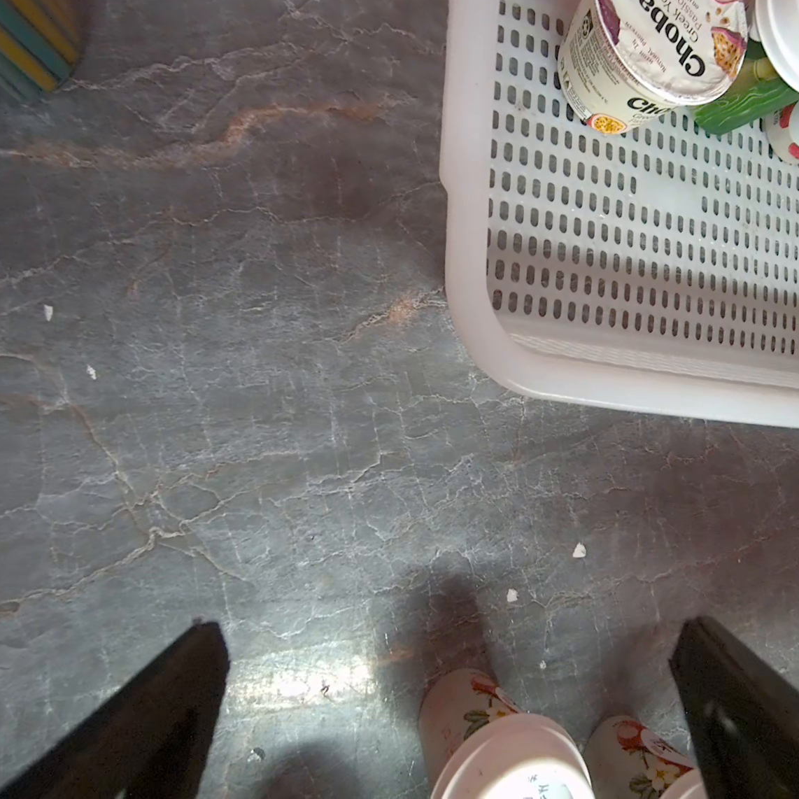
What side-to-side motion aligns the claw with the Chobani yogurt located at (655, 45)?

101 mm right

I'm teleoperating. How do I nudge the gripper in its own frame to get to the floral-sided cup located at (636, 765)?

98 mm right / 197 mm down / 73 mm forward

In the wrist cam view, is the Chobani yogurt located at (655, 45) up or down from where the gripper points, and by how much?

120 mm up

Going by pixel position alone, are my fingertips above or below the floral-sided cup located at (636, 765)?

above

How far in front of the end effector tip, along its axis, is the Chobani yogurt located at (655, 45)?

215 mm

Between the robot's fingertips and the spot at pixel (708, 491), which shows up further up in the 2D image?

the spot at pixel (708, 491)

